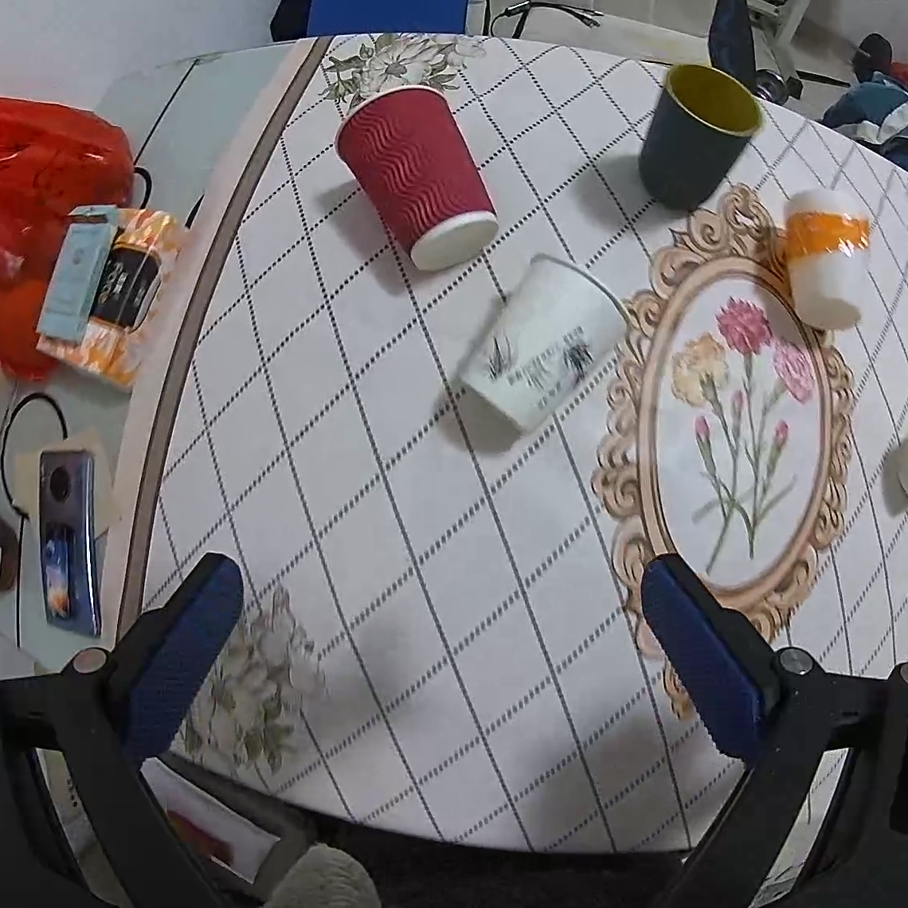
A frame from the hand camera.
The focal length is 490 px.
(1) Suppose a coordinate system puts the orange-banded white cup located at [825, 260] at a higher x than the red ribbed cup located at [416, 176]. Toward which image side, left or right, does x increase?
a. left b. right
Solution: b
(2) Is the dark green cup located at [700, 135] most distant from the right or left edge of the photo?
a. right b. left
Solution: b
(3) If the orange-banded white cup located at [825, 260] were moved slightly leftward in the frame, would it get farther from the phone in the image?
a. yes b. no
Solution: b
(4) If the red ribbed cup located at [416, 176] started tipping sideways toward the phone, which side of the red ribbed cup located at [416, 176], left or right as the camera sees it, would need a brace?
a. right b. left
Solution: b
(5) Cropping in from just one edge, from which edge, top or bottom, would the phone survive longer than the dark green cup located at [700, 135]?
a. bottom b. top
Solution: b
